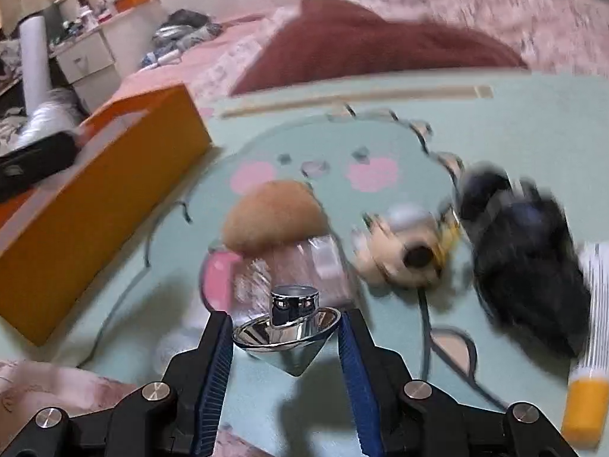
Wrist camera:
- width of the brown plush near (279, 212): 0.053m.
- more distant of the brown plush near (279, 212) / the maroon pillow near (335, 38): The maroon pillow.
- straight-line distance the small chick toy near (404, 247) to the brown plush near (279, 212): 0.070m.
- the small chick toy near (404, 247) depth value: 0.141m.
